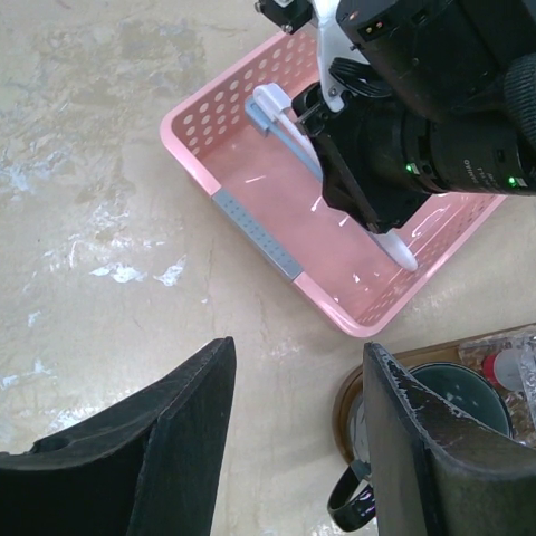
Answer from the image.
lateral move to align with the pink perforated plastic basket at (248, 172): Left: 5.7 cm.
end effector to the pink perforated plastic basket axial: 26.2 cm.
